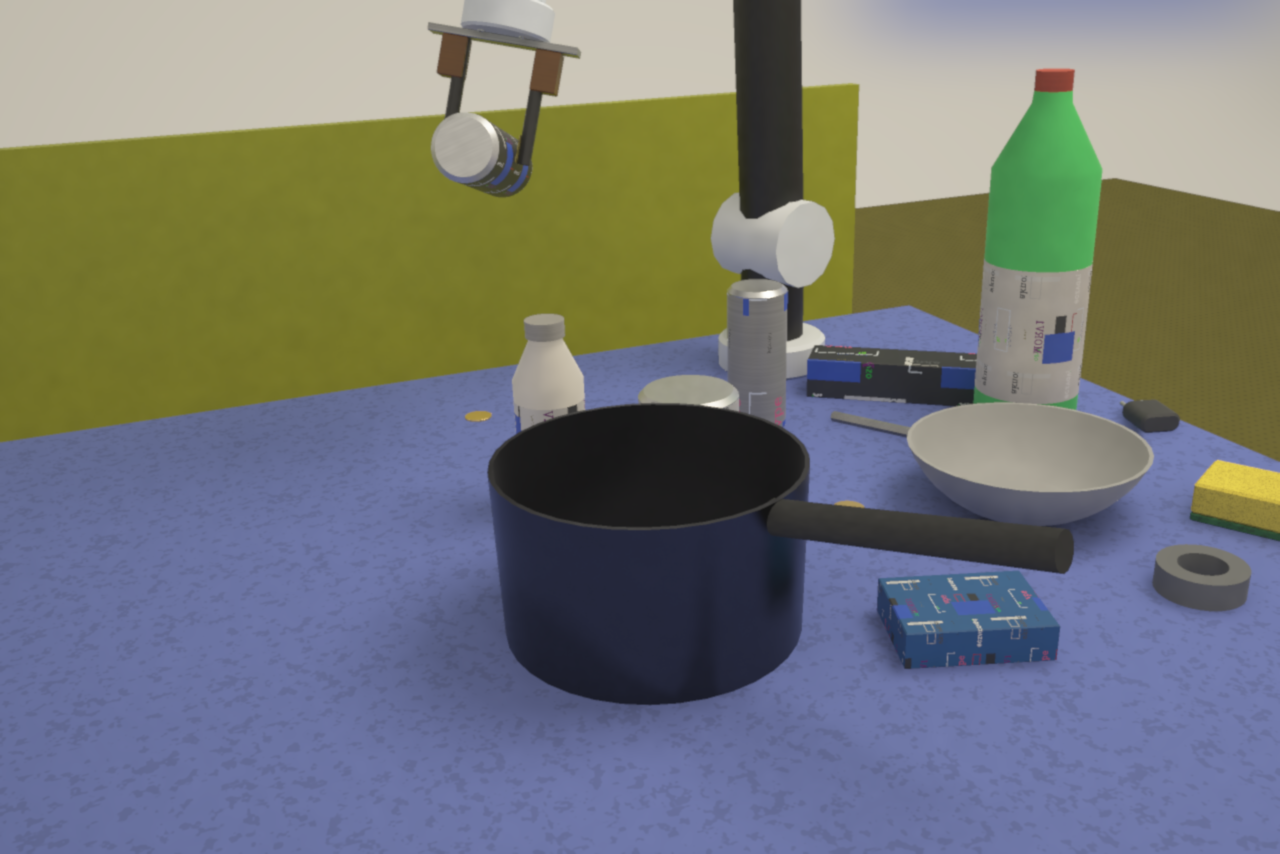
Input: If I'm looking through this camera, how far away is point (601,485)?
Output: That's 843 mm.
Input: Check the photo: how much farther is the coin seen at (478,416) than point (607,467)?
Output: Roughly 298 mm farther from the camera.
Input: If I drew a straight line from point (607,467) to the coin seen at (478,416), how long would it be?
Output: I get 328 mm.
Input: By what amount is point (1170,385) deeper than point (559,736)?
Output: Depth difference is 2882 mm.
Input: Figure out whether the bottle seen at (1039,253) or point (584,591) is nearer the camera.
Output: It looks like point (584,591) is nearer.
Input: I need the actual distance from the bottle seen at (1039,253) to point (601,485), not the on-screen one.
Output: I get 418 mm.
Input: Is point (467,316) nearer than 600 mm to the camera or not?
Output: no
